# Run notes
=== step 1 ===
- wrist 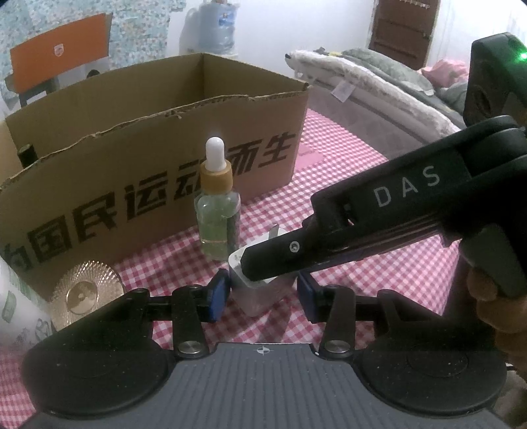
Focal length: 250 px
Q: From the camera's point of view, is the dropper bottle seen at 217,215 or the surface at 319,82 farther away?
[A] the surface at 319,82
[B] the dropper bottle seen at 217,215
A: A
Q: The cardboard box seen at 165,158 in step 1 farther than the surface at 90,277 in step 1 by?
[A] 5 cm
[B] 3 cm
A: B
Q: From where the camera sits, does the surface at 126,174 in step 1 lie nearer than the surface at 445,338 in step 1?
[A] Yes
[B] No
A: B
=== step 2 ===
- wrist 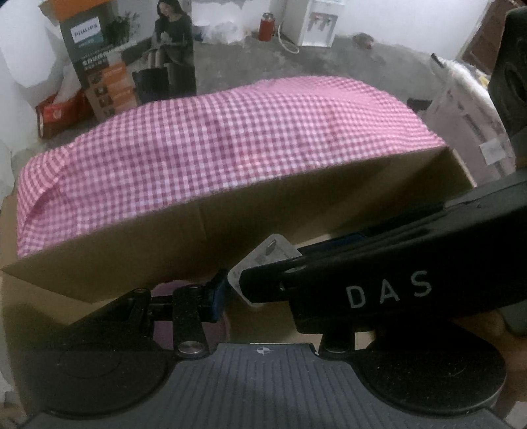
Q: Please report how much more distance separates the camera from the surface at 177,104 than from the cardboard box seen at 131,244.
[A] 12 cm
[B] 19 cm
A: A
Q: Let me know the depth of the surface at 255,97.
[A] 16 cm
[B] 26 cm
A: B
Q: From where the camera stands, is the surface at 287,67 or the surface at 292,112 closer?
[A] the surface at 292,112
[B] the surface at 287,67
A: A
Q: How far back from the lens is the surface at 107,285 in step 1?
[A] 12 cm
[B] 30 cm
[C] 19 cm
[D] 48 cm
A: A
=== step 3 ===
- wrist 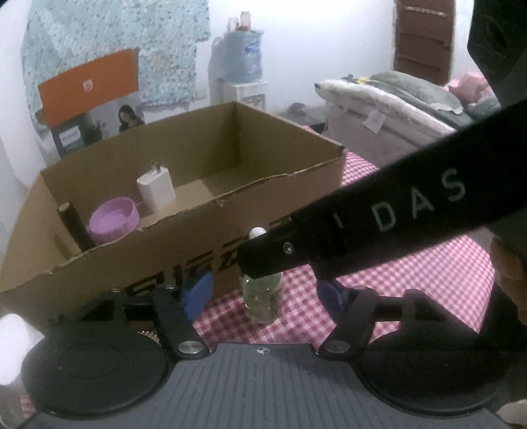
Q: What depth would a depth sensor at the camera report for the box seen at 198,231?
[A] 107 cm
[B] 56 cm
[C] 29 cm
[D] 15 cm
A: D
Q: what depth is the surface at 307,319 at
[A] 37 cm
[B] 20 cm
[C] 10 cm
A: B
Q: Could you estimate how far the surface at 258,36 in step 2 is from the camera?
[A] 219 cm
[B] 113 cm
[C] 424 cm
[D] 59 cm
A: B
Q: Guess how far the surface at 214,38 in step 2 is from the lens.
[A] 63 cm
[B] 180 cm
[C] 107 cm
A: C
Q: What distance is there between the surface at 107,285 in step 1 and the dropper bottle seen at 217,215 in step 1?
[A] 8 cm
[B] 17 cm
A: A
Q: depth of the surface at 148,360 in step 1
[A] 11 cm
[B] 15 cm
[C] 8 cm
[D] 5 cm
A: D
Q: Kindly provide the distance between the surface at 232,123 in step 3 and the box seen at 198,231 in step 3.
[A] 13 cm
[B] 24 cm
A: B
